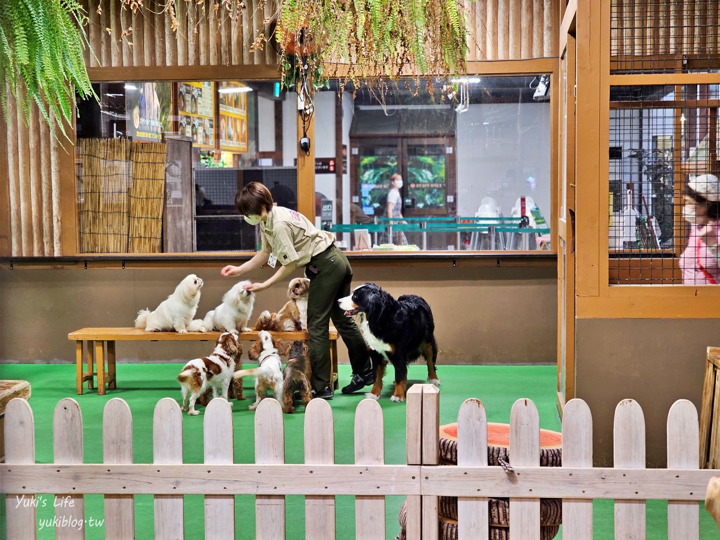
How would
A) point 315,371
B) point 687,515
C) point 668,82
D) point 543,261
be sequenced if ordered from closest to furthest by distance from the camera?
point 687,515 < point 668,82 < point 315,371 < point 543,261

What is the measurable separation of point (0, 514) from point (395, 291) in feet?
16.1

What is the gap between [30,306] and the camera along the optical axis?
23.6 feet

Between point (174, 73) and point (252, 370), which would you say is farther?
point (174, 73)

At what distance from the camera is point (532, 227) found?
6.96m

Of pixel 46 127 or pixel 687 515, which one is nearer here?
pixel 687 515

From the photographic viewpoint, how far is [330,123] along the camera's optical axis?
7.05 m

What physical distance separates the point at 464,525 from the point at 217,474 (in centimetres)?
75

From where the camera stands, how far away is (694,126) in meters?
5.18

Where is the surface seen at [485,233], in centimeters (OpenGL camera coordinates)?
(117, 34, -701)

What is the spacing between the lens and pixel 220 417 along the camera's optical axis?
227 cm

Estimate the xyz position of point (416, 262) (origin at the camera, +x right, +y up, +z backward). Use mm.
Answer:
(521, 67, -6965)

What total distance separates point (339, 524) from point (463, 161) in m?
4.52

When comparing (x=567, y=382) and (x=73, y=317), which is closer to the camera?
(x=567, y=382)

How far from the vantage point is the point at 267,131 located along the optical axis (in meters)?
7.02

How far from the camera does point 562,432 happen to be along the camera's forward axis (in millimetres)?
2191

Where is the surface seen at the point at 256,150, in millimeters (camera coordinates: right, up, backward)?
(-976, 1124, -7066)

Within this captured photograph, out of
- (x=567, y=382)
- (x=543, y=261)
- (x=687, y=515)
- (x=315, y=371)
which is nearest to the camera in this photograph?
(x=687, y=515)

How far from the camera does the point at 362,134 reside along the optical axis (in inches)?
280

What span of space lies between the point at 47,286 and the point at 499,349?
4305 millimetres

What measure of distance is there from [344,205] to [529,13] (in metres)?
2.39

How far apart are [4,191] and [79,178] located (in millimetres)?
672

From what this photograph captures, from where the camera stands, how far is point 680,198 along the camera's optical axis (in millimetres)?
4039
